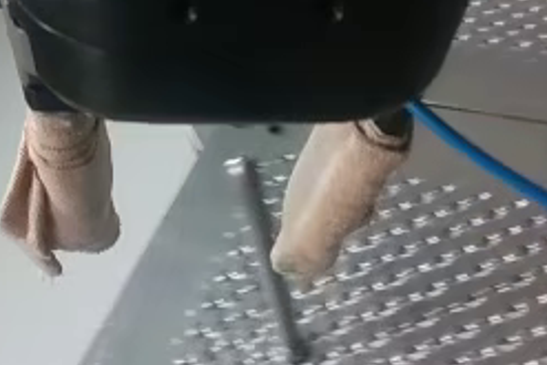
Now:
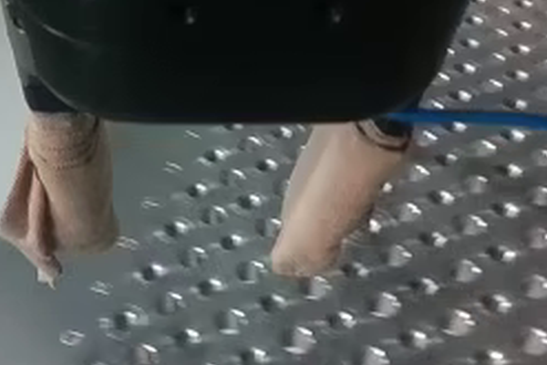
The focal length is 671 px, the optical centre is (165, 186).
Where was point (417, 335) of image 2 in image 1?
out of view
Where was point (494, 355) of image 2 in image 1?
out of view
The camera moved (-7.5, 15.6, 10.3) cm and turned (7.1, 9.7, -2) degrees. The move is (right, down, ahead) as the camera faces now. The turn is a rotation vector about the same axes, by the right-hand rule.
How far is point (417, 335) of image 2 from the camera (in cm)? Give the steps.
Same point in image 1: out of view, so can't triangulate
Depth ≈ 19.0 cm
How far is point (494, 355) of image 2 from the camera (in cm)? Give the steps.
Same point in image 1: out of view, so can't triangulate
Depth ≈ 18.4 cm
